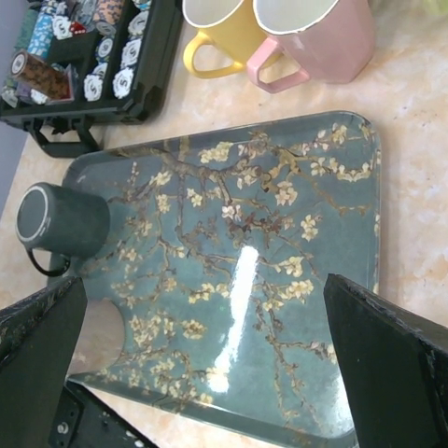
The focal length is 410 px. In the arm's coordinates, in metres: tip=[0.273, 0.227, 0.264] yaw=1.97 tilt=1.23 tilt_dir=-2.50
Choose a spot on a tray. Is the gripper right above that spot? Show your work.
Tray: pixel (243, 203)
Going straight down, the gripper lands at: (363, 318)
Gap right in the picture ~ -0.112 m
Gap up in the picture ~ 0.124 m
Picture right, in the arm's axes = (cos(yaw), sin(yaw)) = (cos(1.97), sin(1.97)) = (-0.389, 0.921)
Picture up, in the arm's axes = (-sin(yaw), cos(yaw)) = (-0.921, -0.389)
Move = gap right * picture right + gap up * picture up = -0.112 * (-0.389, 0.921) + 0.124 * (-0.921, -0.389) = (-0.071, -0.151) m
New position = tip + move = (0.273, 0.227) + (-0.071, -0.151) = (0.202, 0.076) m
Length of the move = sqrt((-0.071)**2 + (-0.151)**2) = 0.167 m
Lined up (within 0.02 m)? 0.167 >= 0.02, so no
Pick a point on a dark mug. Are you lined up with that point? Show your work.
Dark mug: pixel (62, 215)
Going straight down, the gripper lands at: (363, 318)
Gap right in the picture ~ -0.322 m
Gap up in the picture ~ 0.128 m
Picture right, in the arm's axes = (cos(yaw), sin(yaw)) = (cos(1.97), sin(1.97)) = (-0.389, 0.921)
Picture up, in the arm's axes = (-sin(yaw), cos(yaw)) = (-0.921, -0.389)
Move = gap right * picture right + gap up * picture up = -0.322 * (-0.389, 0.921) + 0.128 * (-0.921, -0.389) = (0.007, -0.346) m
New position = tip + move = (0.273, 0.227) + (0.007, -0.346) = (0.280, -0.119) m
Length of the move = sqrt(0.007**2 + (-0.346)**2) = 0.346 m
Lined up (within 0.02 m)? 0.346 >= 0.02, so no
